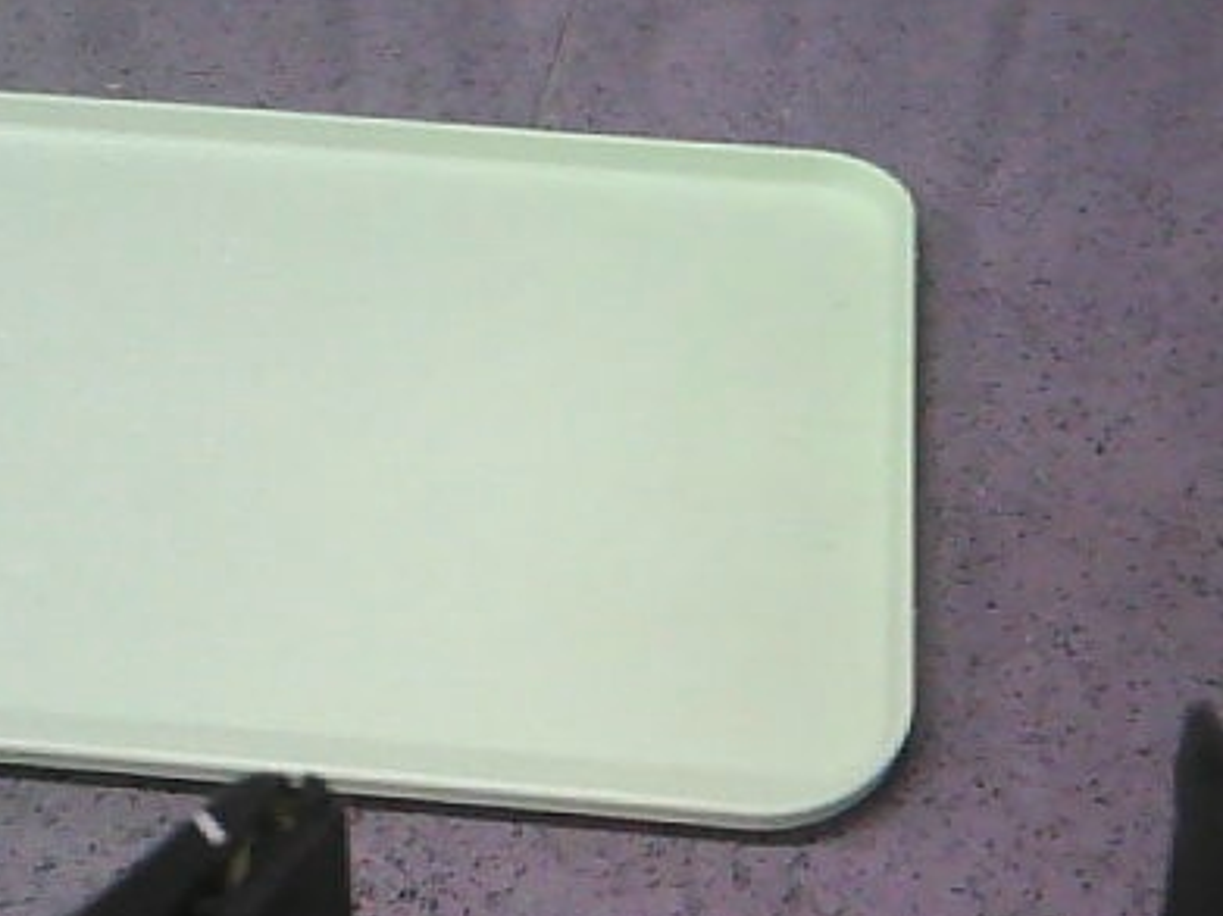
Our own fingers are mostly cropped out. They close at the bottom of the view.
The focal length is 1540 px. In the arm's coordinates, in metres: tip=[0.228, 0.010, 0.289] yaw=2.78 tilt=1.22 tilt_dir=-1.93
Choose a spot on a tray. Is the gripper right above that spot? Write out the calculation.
Tray: at (395, 458)
Going straight down, the gripper lands: below the picture
Error right in the picture ≈ -0.093 m
Error up in the picture ≈ 0.244 m
Picture right, in the arm's axes = (cos(yaw), sin(yaw)) = (cos(2.78), sin(2.78)) = (-0.935, 0.354)
Picture up, in the arm's axes = (-sin(yaw), cos(yaw)) = (-0.354, -0.935)
Move = error right × picture right + error up × picture up = -0.093 × (-0.935, 0.354) + 0.244 × (-0.354, -0.935) = (0.001, -0.261) m
Target = tip + move = (0.228, 0.010) + (0.001, -0.261) = (0.229, -0.251) m
Distance to move = √(0.001² + (-0.261)²) = 0.261 m
Lined up (within 0.02 m)? 0.261 ≥ 0.02, so no
